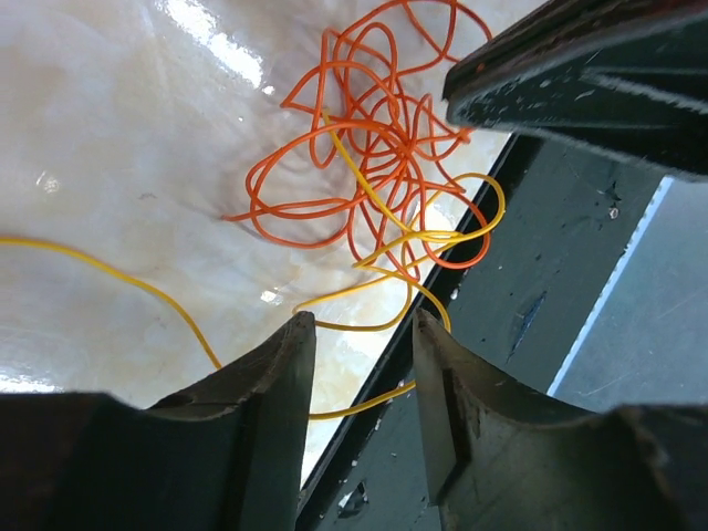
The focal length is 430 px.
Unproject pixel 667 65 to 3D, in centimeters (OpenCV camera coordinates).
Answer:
(7.5, -4.9, 10.4)

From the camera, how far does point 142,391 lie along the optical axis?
158 millimetres

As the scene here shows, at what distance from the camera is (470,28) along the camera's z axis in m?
0.192

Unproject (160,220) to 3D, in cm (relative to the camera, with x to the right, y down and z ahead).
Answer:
(-6.8, -1.6, 14.8)

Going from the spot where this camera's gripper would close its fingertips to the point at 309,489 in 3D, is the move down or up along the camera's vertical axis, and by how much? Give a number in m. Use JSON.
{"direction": "down", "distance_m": 0.091}

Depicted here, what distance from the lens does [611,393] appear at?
33.1cm

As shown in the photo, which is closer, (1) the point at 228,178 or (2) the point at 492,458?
(2) the point at 492,458

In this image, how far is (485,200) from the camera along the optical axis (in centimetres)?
22.4

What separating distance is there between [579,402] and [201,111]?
0.309m

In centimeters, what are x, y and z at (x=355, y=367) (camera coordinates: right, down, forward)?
(-0.2, 4.8, 20.6)

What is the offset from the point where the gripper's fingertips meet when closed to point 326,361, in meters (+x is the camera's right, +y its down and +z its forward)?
(-0.016, 0.024, 0.048)

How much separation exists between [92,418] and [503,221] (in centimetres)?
22.2

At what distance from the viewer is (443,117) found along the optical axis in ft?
0.643

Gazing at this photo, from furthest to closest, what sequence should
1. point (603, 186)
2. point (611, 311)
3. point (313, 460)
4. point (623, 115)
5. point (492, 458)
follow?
point (611, 311) > point (603, 186) > point (313, 460) > point (623, 115) > point (492, 458)

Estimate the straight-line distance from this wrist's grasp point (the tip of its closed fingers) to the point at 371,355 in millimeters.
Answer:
65

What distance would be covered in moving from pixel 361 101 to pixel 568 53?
88 millimetres

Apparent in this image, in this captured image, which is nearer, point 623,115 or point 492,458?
point 492,458

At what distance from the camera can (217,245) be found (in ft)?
0.523

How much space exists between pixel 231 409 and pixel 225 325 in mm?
108

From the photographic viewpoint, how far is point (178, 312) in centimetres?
15.8

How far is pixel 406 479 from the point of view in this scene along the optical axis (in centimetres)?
23.8

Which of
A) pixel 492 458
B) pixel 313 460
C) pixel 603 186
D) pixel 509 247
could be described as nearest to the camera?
pixel 492 458

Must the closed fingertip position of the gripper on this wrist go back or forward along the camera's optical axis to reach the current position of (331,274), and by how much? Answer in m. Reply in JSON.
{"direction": "forward", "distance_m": 0.038}

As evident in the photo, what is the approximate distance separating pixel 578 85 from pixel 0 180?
0.162 metres

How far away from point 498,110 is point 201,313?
4.87 inches

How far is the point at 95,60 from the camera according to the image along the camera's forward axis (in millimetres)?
128

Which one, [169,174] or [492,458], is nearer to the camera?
[492,458]
